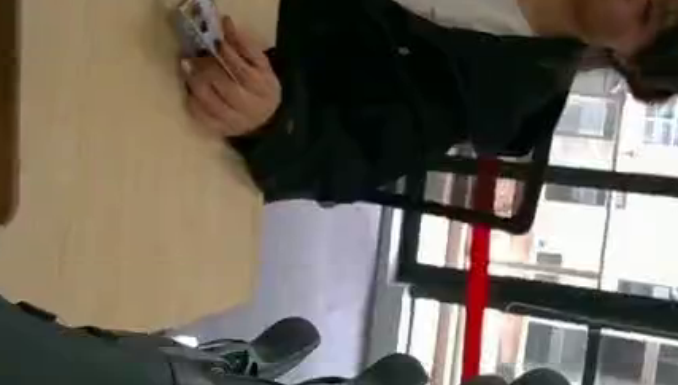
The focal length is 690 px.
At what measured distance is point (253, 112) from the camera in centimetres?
68.6

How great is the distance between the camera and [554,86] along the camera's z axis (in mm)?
930

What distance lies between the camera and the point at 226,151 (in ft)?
2.339

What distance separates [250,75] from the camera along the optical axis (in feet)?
2.206

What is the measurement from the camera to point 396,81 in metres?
0.880

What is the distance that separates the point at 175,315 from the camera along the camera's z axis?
0.656m

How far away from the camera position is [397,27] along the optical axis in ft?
2.928

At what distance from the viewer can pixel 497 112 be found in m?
0.910

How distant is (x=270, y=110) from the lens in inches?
27.57
